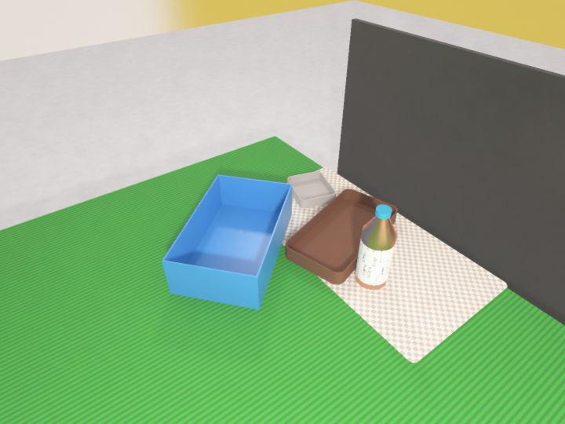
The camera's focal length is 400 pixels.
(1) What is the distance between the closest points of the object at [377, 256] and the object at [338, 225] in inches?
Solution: 0.2
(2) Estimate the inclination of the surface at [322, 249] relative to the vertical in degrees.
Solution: 90
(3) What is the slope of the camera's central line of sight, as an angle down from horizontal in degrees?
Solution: 38
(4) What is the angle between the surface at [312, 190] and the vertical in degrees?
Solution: 90
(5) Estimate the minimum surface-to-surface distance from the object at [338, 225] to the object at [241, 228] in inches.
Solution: 0.7
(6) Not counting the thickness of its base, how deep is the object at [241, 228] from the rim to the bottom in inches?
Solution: 3.7
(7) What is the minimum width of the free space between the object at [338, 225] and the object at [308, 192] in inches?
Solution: 0.6
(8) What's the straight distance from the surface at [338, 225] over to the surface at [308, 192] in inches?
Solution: 6.3
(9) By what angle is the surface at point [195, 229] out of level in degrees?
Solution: 90
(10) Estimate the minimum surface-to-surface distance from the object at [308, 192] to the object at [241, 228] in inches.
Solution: 1.5
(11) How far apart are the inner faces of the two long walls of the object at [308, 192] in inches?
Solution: 3.9
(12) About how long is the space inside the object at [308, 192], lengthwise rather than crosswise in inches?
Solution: 4.6
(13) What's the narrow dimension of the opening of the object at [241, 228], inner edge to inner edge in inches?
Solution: 7.5
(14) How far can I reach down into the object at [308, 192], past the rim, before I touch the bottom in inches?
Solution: 0.9
